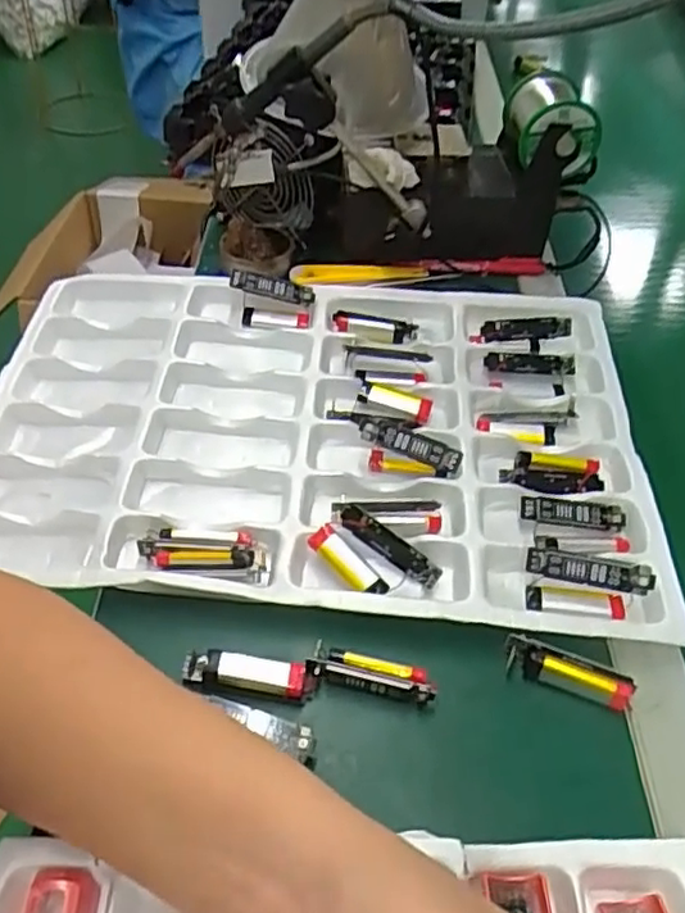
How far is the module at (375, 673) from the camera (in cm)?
41.1
